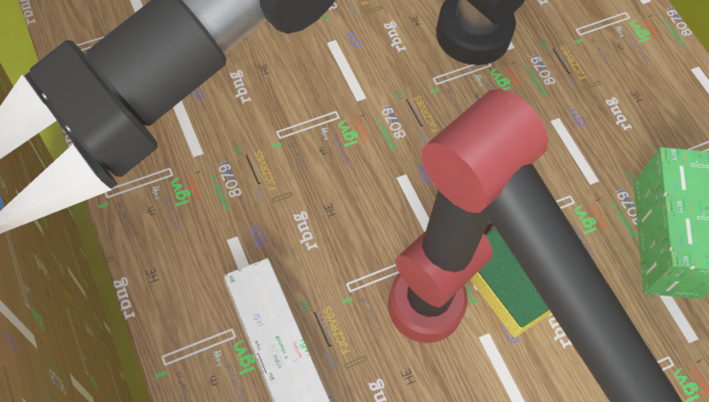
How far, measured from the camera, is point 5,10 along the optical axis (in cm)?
184.9

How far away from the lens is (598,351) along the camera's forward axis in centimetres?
56.6

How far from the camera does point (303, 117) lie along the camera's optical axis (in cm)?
91.3

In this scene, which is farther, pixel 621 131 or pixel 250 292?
pixel 621 131

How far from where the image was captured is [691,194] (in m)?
0.81

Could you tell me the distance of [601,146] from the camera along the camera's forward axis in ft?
3.01

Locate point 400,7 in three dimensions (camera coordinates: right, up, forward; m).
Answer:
(0.055, 0.230, 0.989)

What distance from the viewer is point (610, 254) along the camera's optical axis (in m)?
0.86

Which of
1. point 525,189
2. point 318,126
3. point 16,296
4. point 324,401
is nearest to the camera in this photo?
point 525,189

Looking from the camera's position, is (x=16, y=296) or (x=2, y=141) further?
(x=16, y=296)

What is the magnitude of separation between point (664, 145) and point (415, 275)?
1.274ft

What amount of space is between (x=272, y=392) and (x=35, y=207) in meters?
0.29

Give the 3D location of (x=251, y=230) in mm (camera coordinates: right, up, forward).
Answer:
(-105, -30, 849)

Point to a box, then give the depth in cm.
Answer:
(674, 223), 79.2 cm

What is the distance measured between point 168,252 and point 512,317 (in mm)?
344

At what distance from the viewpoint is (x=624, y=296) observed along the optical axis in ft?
2.75

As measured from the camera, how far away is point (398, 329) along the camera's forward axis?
2.637 ft

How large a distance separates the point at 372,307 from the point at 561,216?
30.9 centimetres
